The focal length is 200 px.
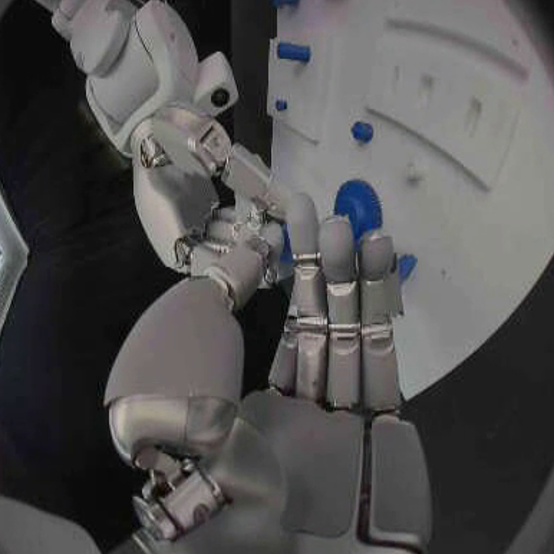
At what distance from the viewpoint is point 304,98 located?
0.207 metres

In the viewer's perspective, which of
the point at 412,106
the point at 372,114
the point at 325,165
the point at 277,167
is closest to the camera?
the point at 412,106

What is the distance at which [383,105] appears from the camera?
0.410ft

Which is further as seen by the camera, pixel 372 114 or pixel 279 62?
pixel 279 62

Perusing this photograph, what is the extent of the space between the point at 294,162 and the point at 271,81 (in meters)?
0.121

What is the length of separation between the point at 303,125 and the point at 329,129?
4.2 centimetres

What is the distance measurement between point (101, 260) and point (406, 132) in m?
1.397

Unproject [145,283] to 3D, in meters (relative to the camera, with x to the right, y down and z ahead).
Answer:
(-0.637, 0.022, 0.820)

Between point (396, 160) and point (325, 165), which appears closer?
point (396, 160)

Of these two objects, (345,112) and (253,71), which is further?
(253,71)

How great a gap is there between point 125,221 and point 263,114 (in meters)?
1.282

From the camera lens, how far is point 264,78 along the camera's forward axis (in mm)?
318

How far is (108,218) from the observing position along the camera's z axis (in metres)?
1.132

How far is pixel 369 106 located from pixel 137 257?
1160 mm

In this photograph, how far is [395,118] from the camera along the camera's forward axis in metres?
0.120

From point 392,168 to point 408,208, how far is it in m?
0.030

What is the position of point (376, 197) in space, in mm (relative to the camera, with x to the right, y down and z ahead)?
(93, -59, 164)

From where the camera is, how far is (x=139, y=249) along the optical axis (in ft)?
3.150

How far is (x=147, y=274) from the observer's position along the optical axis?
2.791 ft

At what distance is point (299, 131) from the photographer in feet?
0.779

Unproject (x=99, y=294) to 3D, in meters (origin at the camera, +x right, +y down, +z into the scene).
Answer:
(-0.910, 0.070, 0.748)

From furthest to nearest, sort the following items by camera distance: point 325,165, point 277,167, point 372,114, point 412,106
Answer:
point 277,167 → point 325,165 → point 372,114 → point 412,106

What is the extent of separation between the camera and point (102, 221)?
3.656 ft
